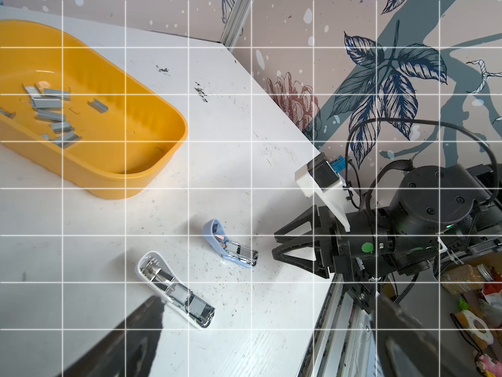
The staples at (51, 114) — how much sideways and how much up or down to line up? 288 mm to the left; 38 mm up
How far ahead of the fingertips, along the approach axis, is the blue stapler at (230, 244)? About 184 mm
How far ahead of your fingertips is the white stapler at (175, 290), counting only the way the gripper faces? About 107 mm
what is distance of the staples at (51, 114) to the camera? About 287 mm
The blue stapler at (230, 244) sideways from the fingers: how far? 50 mm to the left
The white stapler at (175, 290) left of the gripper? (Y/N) Y
